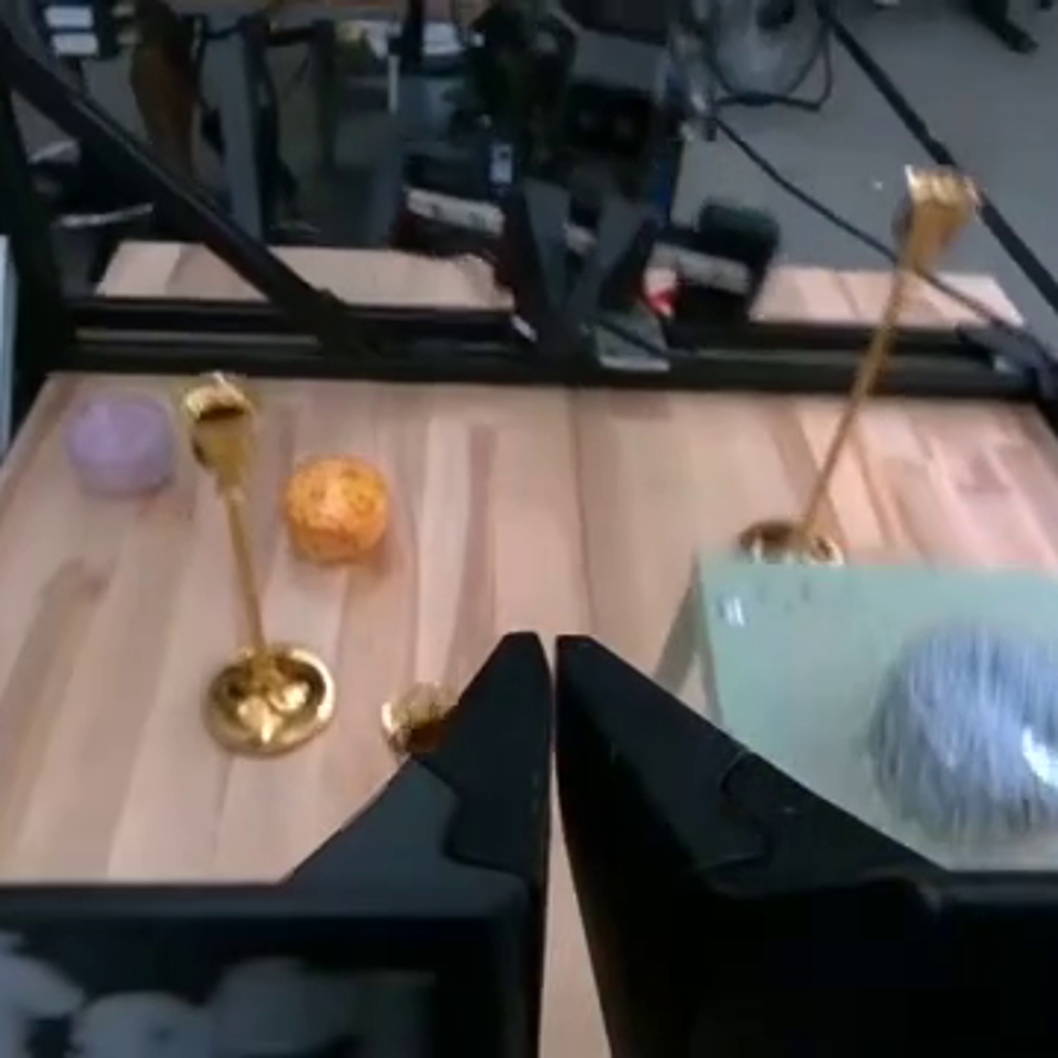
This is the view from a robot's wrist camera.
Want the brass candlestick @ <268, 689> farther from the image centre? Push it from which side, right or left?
right
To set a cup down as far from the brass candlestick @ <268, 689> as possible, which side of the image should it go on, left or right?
right
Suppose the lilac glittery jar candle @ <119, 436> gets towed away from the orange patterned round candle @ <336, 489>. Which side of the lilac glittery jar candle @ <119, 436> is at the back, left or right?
right
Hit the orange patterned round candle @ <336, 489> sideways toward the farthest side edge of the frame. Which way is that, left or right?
right
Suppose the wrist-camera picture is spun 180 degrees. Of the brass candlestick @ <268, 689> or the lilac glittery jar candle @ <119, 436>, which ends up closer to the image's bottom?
the lilac glittery jar candle
